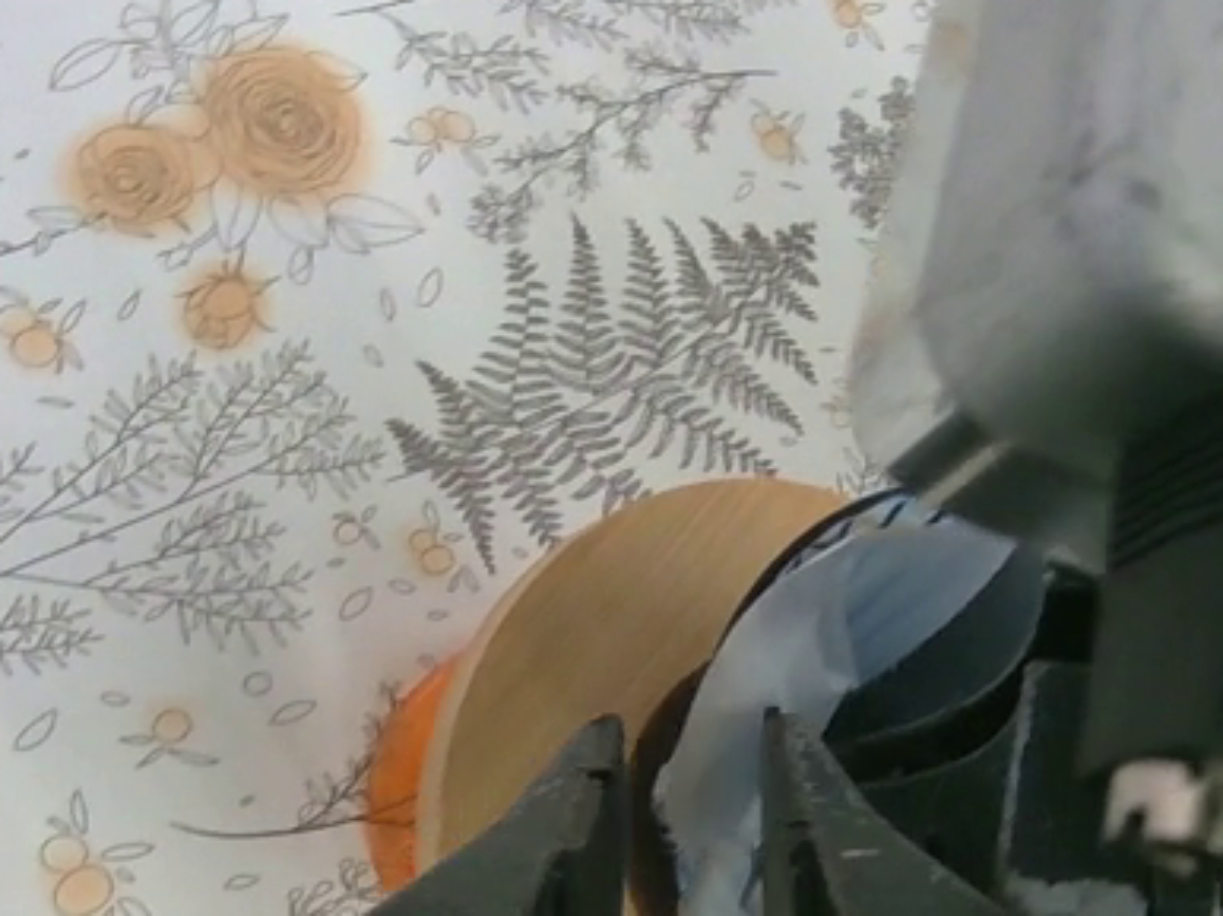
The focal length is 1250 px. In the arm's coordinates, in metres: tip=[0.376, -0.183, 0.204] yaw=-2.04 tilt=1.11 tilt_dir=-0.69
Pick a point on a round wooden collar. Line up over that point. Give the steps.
Round wooden collar: pixel (578, 683)
Spot straight below the gripper: (666, 757)
Error right in the image ≈ 0.003 m
Error up in the image ≈ 0.015 m
Image right, in the arm's axes = (cos(yaw), sin(yaw)) = (cos(-2.04), sin(-2.04)) = (-0.452, -0.892)
Image up, in the arm's axes = (-sin(yaw), cos(yaw)) = (0.892, -0.452)
Move = error right * image right + error up * image up = 0.003 * (-0.452, -0.892) + 0.015 * (0.892, -0.452) = (0.012, -0.009) m
Target = tip + move = (0.376, -0.183) + (0.012, -0.009) = (0.388, -0.192) m
Distance to move = sqrt(0.012^2 + (-0.009)^2) = 0.015 m
Lined up before moving (within 0.02 m)? 0.015 < 0.02, so yes
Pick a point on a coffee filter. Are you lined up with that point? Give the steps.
Coffee filter: pixel (768, 676)
Spot straight below the gripper: (666, 757)
Error right in the image ≈ 0.014 m
Error up in the image ≈ 0.012 m
Image right, in the arm's axes = (cos(yaw), sin(yaw)) = (cos(-2.04), sin(-2.04)) = (-0.452, -0.892)
Image up, in the arm's axes = (-sin(yaw), cos(yaw)) = (0.892, -0.452)
Move = error right * image right + error up * image up = 0.014 * (-0.452, -0.892) + 0.012 * (0.892, -0.452) = (0.004, -0.018) m
Target = tip + move = (0.376, -0.183) + (0.004, -0.018) = (0.380, -0.201) m
Distance to move = sqrt(0.004^2 + (-0.018)^2) = 0.018 m
Lined up (within 0.02 m)? 0.018 < 0.02, so yes
